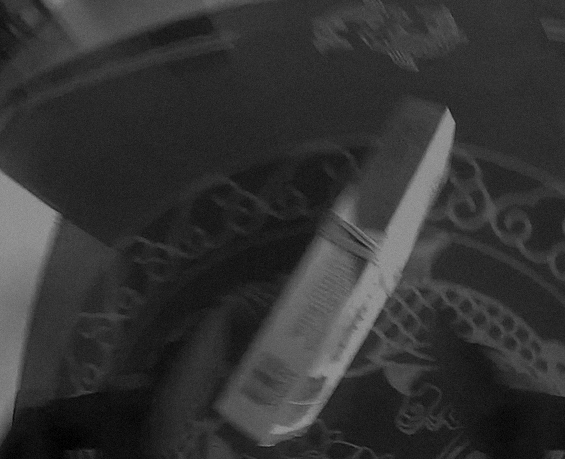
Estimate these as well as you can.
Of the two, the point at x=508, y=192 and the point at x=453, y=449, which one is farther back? the point at x=508, y=192
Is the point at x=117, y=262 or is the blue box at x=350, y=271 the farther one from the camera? the point at x=117, y=262
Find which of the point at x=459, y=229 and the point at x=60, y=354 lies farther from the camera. the point at x=60, y=354
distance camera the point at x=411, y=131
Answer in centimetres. 12.9 cm
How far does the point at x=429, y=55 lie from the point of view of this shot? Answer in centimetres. 20.8 cm
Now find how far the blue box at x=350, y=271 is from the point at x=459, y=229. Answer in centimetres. 7.5 cm
